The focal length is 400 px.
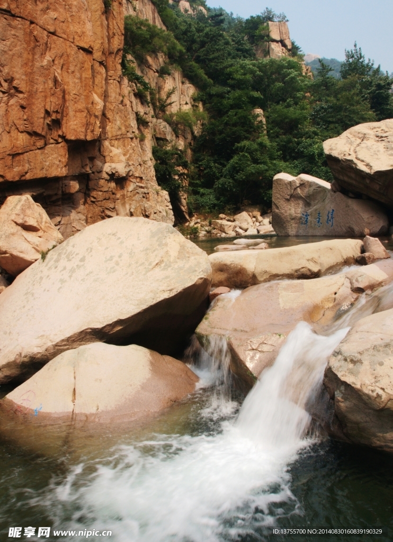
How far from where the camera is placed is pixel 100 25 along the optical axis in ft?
42.2

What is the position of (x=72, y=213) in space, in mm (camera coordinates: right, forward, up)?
(-3881, 12383, 1796)

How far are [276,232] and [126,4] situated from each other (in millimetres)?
16147

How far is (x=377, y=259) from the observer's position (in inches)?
229

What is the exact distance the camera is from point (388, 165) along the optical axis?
31.0ft

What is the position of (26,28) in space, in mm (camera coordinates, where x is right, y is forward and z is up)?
(-4050, 9453, 5793)

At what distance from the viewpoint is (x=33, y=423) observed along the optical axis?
3.39 metres

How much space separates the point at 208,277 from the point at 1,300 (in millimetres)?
2715

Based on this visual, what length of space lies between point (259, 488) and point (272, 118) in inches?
1107

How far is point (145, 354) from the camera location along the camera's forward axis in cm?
402

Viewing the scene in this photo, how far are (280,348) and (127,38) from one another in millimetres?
22305

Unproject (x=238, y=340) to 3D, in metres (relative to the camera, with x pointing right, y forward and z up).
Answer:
(0.42, 4.00, -0.70)

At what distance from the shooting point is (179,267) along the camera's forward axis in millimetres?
4371

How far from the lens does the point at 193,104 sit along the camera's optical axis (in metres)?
27.2

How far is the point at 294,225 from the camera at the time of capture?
14.5 meters

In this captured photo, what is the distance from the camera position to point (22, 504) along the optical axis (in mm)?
2473

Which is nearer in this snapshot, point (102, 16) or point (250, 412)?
point (250, 412)

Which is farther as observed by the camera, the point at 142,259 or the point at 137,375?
the point at 142,259

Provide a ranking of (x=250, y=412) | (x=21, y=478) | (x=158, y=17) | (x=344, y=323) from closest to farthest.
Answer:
(x=21, y=478) < (x=250, y=412) < (x=344, y=323) < (x=158, y=17)

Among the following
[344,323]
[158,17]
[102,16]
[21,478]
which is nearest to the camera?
[21,478]

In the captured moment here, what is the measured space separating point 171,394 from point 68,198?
9.96 meters

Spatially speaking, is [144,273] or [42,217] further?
[42,217]

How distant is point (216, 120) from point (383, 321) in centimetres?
2564
